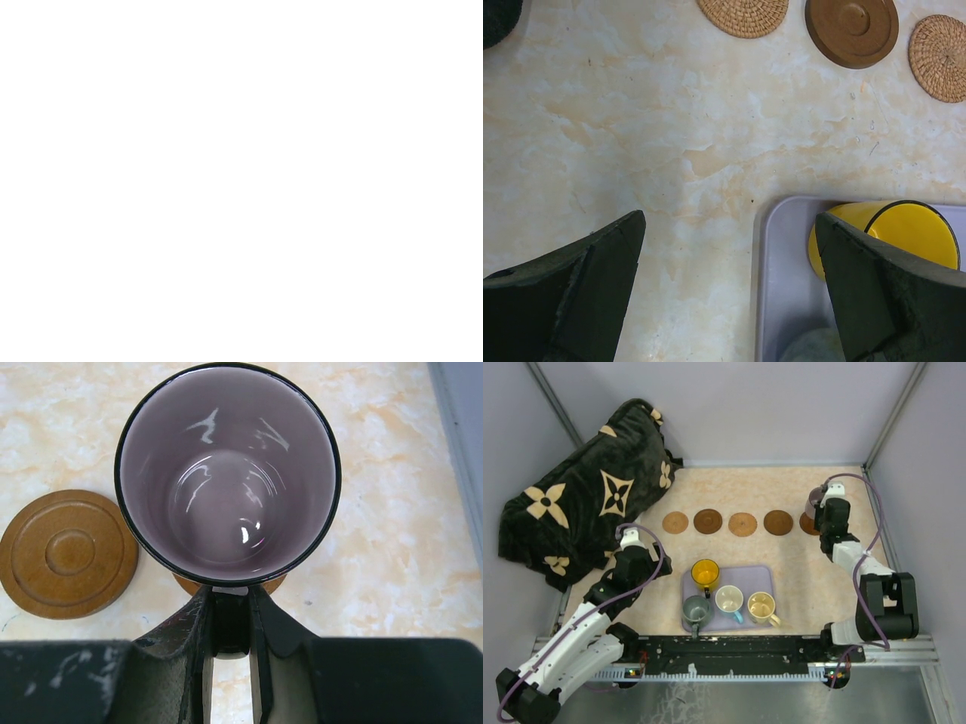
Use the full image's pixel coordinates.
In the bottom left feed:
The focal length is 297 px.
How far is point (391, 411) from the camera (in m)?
0.310
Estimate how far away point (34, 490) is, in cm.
26.0
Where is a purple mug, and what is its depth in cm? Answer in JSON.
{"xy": [226, 475], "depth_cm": 15.1}
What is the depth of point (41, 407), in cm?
27.9
